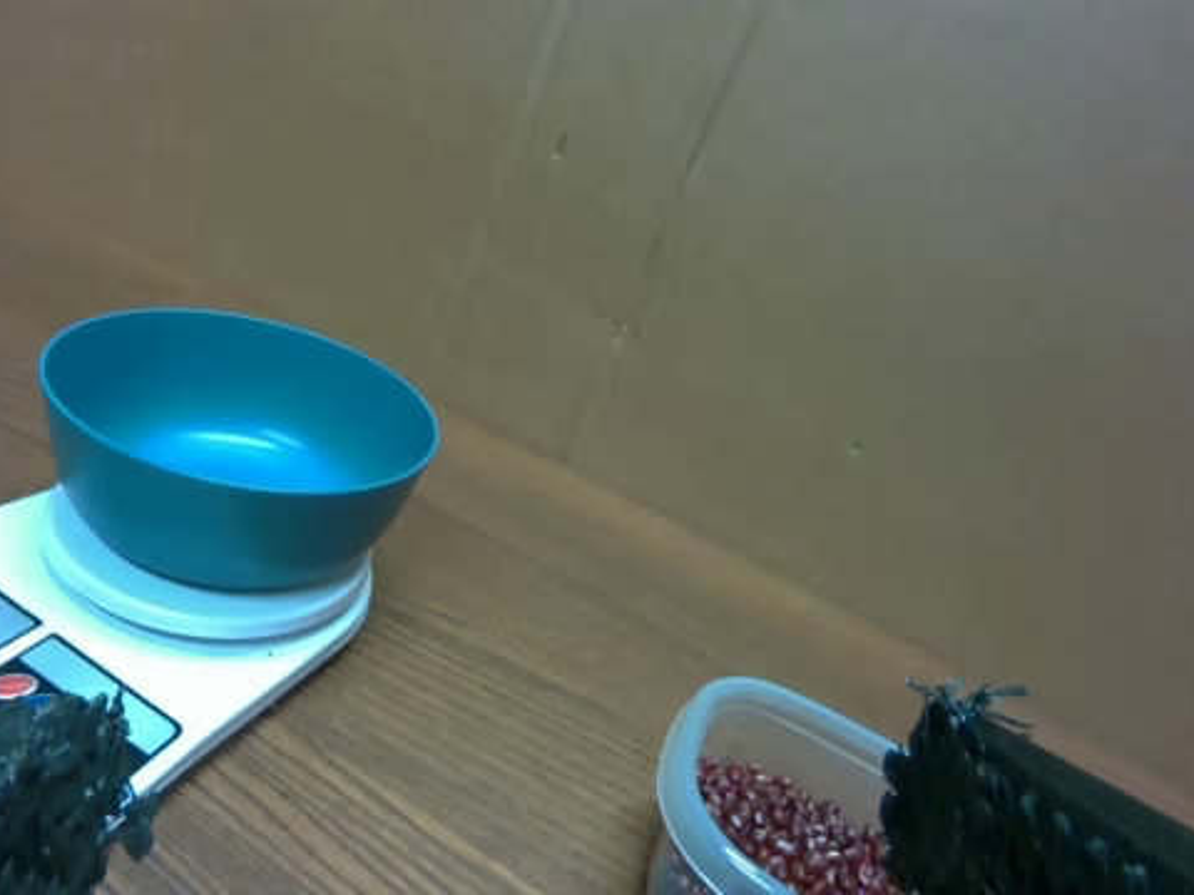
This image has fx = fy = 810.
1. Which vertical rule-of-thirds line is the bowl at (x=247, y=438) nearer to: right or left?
left
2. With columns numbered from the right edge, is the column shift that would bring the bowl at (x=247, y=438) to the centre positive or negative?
negative
